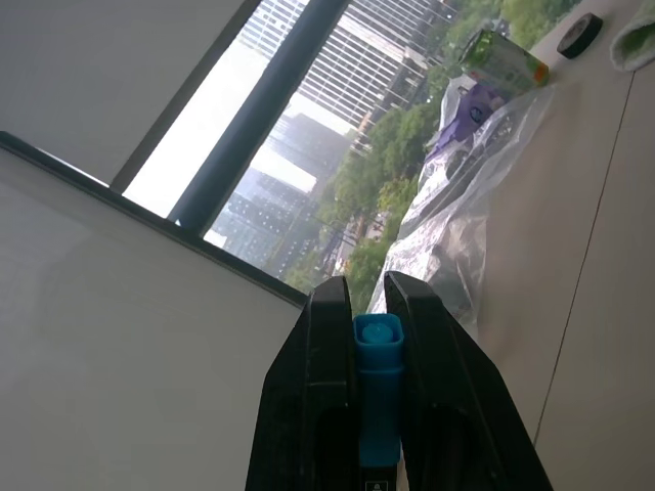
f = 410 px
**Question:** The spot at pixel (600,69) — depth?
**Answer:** About 418 millimeters.

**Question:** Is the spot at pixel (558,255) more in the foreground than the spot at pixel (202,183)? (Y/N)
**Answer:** Y.

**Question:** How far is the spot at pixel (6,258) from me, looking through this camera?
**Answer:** About 621 millimeters.

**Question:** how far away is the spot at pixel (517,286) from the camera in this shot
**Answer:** About 351 millimeters.

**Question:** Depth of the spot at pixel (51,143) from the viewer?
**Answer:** About 645 millimeters.

